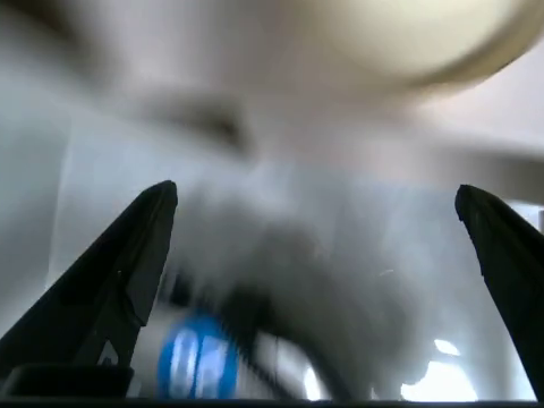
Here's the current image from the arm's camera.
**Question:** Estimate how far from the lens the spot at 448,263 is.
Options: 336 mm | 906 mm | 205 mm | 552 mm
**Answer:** 552 mm

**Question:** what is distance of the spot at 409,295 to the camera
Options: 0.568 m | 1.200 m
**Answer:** 0.568 m

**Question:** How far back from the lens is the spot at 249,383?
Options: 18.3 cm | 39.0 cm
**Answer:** 39.0 cm

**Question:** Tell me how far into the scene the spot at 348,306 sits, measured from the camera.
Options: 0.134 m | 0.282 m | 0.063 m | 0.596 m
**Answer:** 0.596 m

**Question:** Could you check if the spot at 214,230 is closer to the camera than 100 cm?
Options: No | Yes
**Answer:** Yes

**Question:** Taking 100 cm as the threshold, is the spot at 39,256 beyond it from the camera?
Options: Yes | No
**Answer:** No

